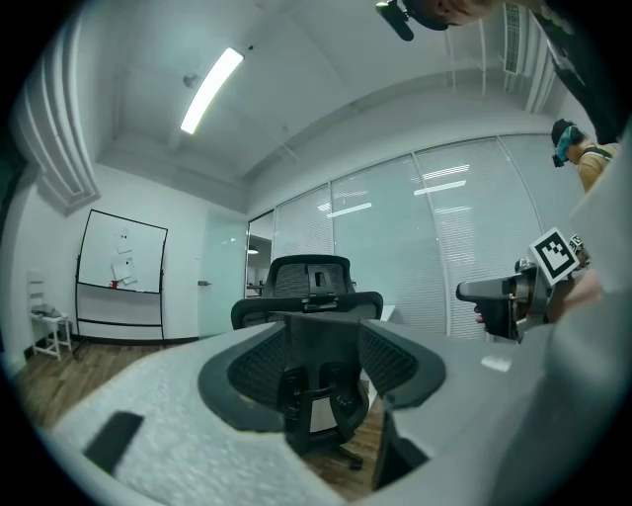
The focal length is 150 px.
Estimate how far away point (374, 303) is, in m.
0.503
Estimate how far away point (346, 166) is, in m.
1.826
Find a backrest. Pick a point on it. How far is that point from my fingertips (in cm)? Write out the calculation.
Where the fingertips would meet: pixel (329, 319), depth ≈ 11.0 cm
Backrest: pixel (294, 275), depth ≈ 48.1 cm
Forward = object depth − fingertip depth = 48.1 − 11.0 = 37.1 cm
Right of the fingertips ≈ -8.7 cm
Down from the fingertips ≈ 2.6 cm
Total distance = √(forward² + right² + down²) = √(37.1² + (-8.7)² + 2.6²) = 38.2 cm
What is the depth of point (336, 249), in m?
1.719
